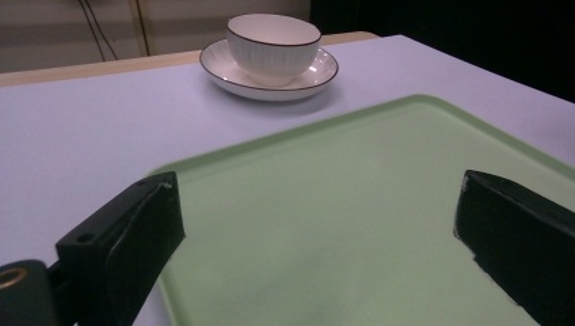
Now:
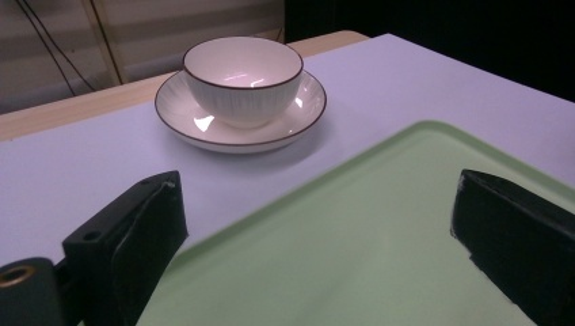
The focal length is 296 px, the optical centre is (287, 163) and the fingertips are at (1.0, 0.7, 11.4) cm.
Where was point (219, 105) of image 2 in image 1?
[252, 59]
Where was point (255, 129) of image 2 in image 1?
[277, 87]
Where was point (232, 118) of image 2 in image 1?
[261, 73]
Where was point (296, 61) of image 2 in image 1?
[315, 34]
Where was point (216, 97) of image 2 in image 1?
[251, 51]
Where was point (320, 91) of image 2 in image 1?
[333, 62]
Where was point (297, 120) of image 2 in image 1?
[312, 81]
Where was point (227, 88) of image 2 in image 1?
[260, 44]
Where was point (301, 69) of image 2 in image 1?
[319, 39]
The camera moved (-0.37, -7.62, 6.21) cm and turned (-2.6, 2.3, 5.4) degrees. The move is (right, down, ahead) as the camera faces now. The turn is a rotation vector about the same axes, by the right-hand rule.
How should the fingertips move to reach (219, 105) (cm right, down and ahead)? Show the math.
In image 1: (252, 59)
Lens distortion: small
Corrected for the turn = (252, 59) rotated by (2.6, -2.3, -5.4) degrees = (229, 47)
Disparity in y = 47 - 105 = -58 px
Pixels from centre = 47 - 163 = -116 px
Depth = (focal length * move down - pixels from centre * move ahead) / disparity = (296 * (-7.62) - (-116) * 6.21) / (-58) = (-2255.52 - (-720.36)) / (-58) = -1535.16 / (-58) = 26.5 cm
Right of the camera = (x - centre x) * depth / focal length = (219 - 287) * 26.5 / 296 = -6.1 cm
Down from the camera = (y - centre y) * depth / focal length = (105 - 163) * 26.5 / 296 = -5.2 cm
Offset = (right, down, depth) - fingertips = (-6.1, -5.2, 26.5) - (1.0, 0.7, 11.4) = (-7.1, -5.9, 15.1) cm
Between the fingers? no
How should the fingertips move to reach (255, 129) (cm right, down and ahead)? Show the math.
In image 1: (277, 87)
Lens distortion: small
Corrected for the turn = (277, 87) rotated by (2.6, -2.3, -5.4) degrees = (257, 74)
Disparity in y = 74 - 129 = -55 px
Pixels from centre = 74 - 163 = -89 px
Depth = (focal length * move down - pixels from centre * move ahead) / disparity = (296 * (-7.62) - (-89) * 6.21) / (-55) = (-2255.52 - (-552.69)) / (-55) = -1702.83 / (-55) = 31.0 cm
Right of the camera = (x - centre x) * depth / focal length = (255 - 287) * 31.0 / 296 = -3.4 cm
Down from the camera = (y - centre y) * depth / focal length = (129 - 163) * 31.0 / 296 = -3.6 cm
Offset = (right, down, depth) - fingertips = (-3.4, -3.6, 31.0) - (1.0, 0.7, 11.4) = (-4.4, -4.3, 19.6) cm
Between the fingers? no
